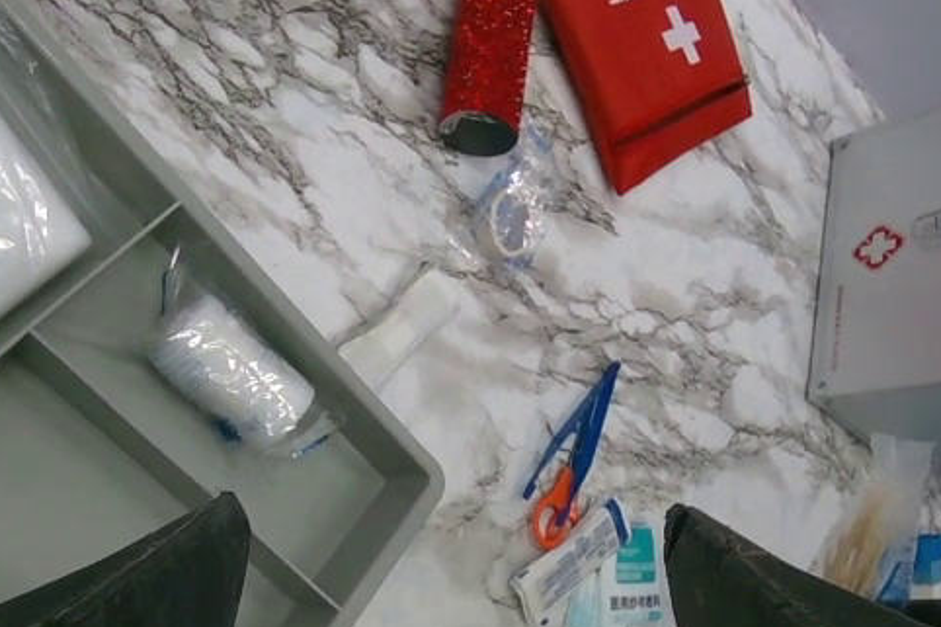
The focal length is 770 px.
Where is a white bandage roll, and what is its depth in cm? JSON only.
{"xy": [209, 356], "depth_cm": 26.3}
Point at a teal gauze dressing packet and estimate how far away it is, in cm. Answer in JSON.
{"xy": [629, 586], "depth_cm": 42.9}
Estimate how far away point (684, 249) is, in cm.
50.6
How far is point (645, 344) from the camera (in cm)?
46.9
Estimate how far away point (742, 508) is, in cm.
52.4
